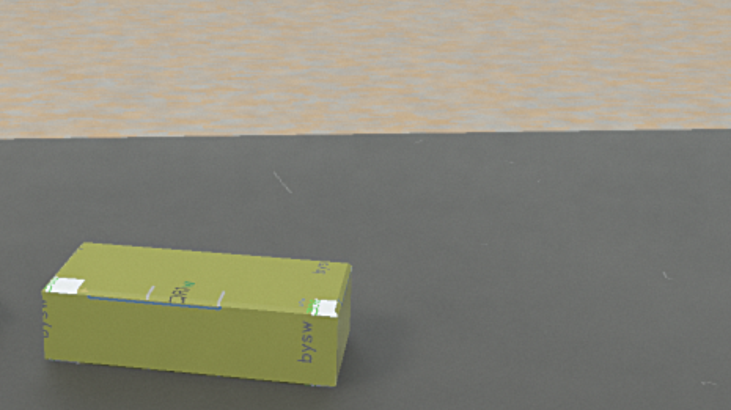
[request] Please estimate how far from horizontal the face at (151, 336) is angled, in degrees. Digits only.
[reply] 90
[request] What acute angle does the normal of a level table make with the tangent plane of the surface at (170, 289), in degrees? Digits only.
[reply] 89
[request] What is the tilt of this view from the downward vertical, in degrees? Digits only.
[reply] 70
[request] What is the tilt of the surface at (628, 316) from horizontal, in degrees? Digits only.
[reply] 0
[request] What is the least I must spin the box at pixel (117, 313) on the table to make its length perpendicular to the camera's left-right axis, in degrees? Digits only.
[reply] 85
